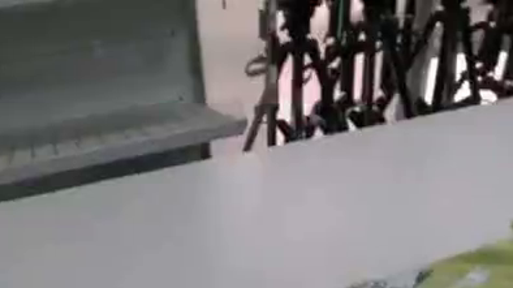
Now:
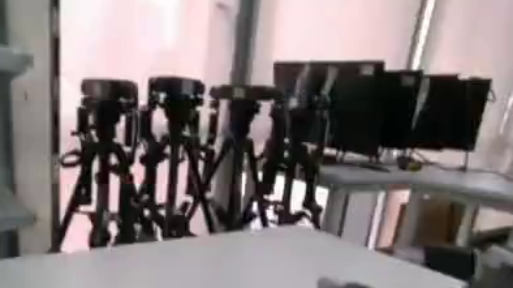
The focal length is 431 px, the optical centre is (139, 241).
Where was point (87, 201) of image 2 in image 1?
[275, 109]
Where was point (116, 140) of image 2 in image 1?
[310, 35]
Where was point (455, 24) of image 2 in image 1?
out of view
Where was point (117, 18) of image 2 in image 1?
out of view
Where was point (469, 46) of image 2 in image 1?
out of view
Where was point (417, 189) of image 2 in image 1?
out of view
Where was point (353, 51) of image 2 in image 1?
out of view
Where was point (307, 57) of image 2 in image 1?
out of view
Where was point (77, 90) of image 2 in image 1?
out of view
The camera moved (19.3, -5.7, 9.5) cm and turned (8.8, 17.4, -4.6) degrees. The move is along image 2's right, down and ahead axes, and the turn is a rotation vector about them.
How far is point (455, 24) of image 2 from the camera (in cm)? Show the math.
In image 1: out of view, so can't triangulate
Estimated depth ≈ 255.7 cm
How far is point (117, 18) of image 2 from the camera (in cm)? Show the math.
In image 1: out of view, so can't triangulate
Estimated depth ≈ 161.2 cm
